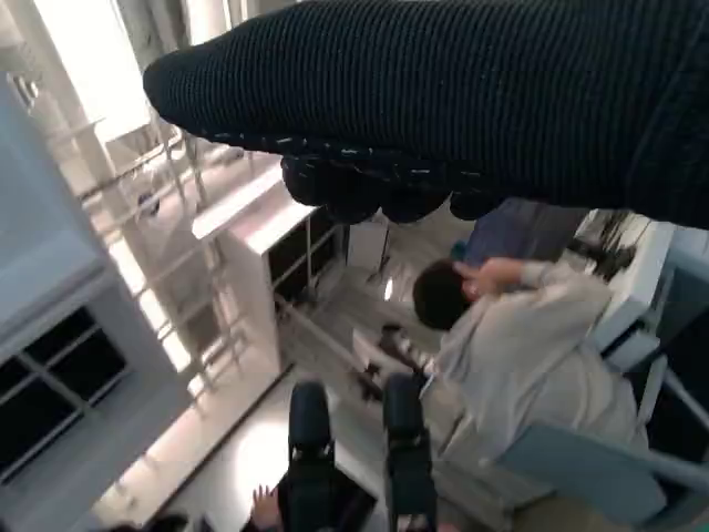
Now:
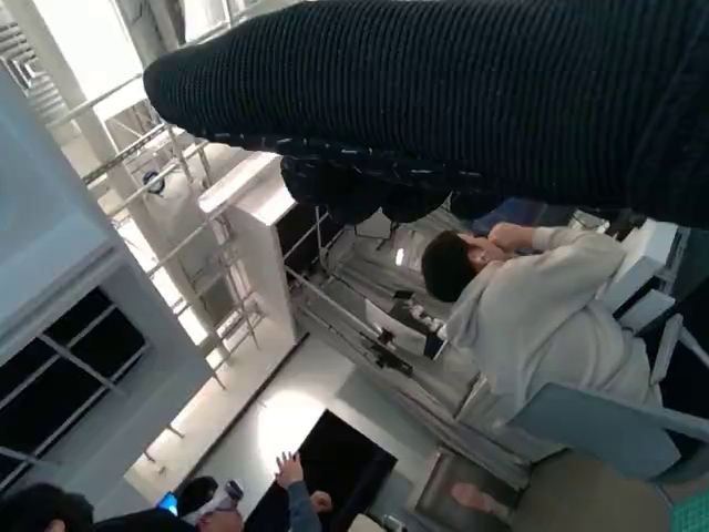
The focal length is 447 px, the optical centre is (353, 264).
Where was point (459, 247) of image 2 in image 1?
[450, 282]
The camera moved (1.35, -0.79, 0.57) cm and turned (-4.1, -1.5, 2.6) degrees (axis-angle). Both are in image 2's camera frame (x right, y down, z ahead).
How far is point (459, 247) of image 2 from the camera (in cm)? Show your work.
In image 1: (450, 282)
Lens distortion: small
Corrected for the turn = (450, 282) rotated by (4.1, 1.5, -2.6) degrees = (462, 245)
Shift in x = 462 - 459 = 3 px, too small to triangulate
Depth ≈ 130.3 cm
